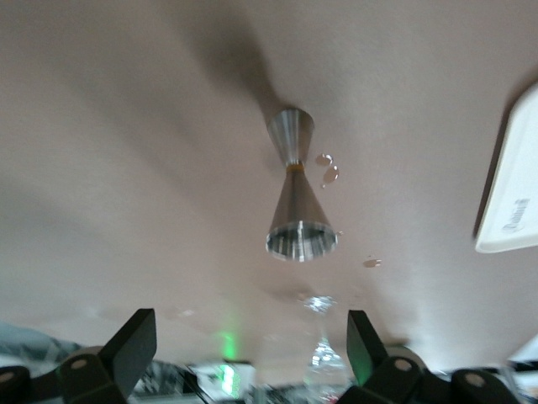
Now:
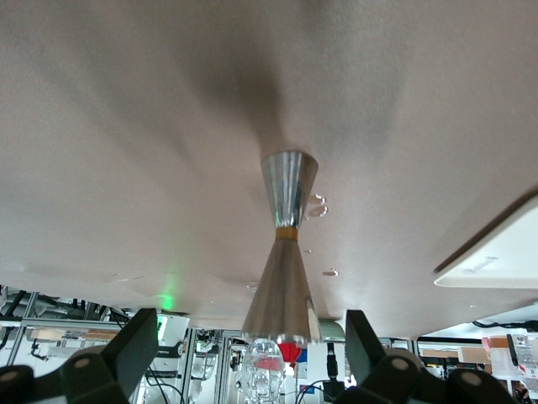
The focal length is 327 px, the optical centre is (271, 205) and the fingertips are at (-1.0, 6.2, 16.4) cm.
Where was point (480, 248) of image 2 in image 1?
[502, 190]
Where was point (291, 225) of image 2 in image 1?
[297, 164]
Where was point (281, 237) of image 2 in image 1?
[289, 171]
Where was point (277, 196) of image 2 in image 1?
[282, 144]
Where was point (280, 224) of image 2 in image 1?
[287, 163]
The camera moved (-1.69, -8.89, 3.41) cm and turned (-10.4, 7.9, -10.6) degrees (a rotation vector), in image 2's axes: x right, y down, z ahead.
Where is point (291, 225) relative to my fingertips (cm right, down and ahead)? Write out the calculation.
Same point in image 1: (297, 164)
Lens distortion: small
Without the rotation = (297, 164) rotated by (10.4, -7.9, 10.6) degrees = (265, 104)
Shift in y = 104 - 225 = -121 px
Pixels from centre = 104 - 205 = -101 px
Depth = (focal length × move down - pixels from centre × move ahead) / shift = (327 × (-8.89) - (-101) × 3.41) / (-121) = (-2907.03 - (-344.41)) / (-121) = -2562.62 / (-121) = 21.2 cm
Right of the camera = (x - centre x) × depth / focal length = (291 - 271) × 21.2 / 327 = 1.3 cm
Down from the camera = (y - centre y) × depth / focal length = (225 - 205) × 21.2 / 327 = 1.3 cm
From the fingertips = (right, down, depth) - fingertips = (1.3, 1.3, 21.2) - (-1.0, 6.2, 16.4) = (2.3, -4.9, 4.8) cm
Between the fingers? no
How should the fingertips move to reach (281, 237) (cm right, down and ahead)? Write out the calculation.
Same point in image 1: (289, 171)
Lens distortion: small
Without the rotation = (289, 171) rotated by (10.4, -7.9, 10.6) degrees = (256, 109)
Shift in y = 109 - 237 = -128 px
Pixels from centre = 109 - 205 = -96 px
Depth = (focal length × move down - pixels from centre × move ahead) / shift = (327 × (-8.89) - (-96) × 3.41) / (-128) = (-2907.03 - (-327.36)) / (-128) = -2579.67 / (-128) = 20.2 cm
Right of the camera = (x - centre x) × depth / focal length = (281 - 271) × 20.2 / 327 = 0.6 cm
Down from the camera = (y - centre y) × depth / focal length = (237 - 205) × 20.2 / 327 = 2.0 cm
From the fingertips = (right, down, depth) - fingertips = (0.6, 2.0, 20.2) - (-1.0, 6.2, 16.4) = (1.6, -4.2, 3.8) cm
Between the fingers? no
